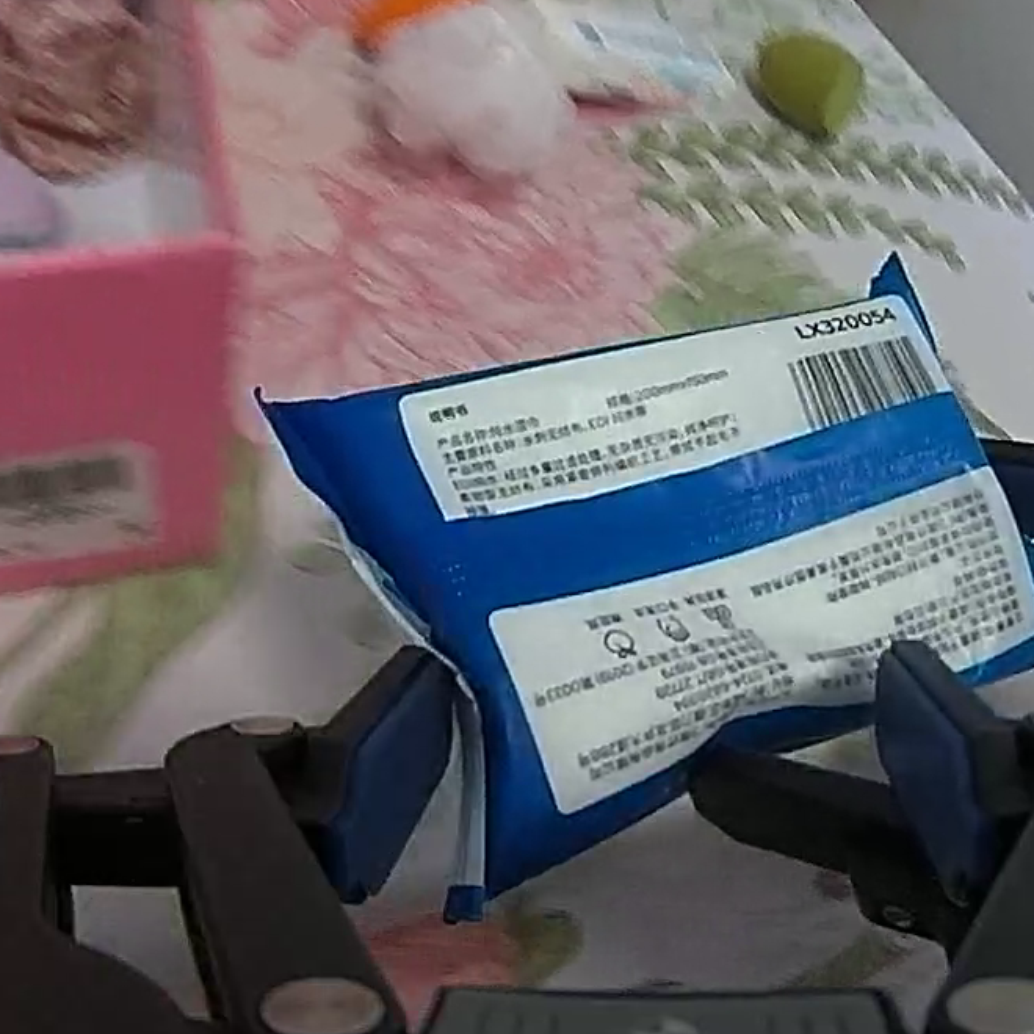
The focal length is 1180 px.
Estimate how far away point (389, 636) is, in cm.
28.3
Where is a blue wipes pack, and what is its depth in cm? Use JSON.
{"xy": [657, 552], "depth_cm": 17.4}
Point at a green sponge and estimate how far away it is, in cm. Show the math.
Location: (804, 79)
Edges: (758, 53), (860, 109)
Apparent size = sqrt((860 - 758)**2 + (109 - 53)**2) = 116 px
Actual size ~ 5.0 cm
Distance from the camera = focal length * actual size / apparent size = 1180 * 5.0 / 116 = 50.9 cm
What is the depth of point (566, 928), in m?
0.247
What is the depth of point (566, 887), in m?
0.254
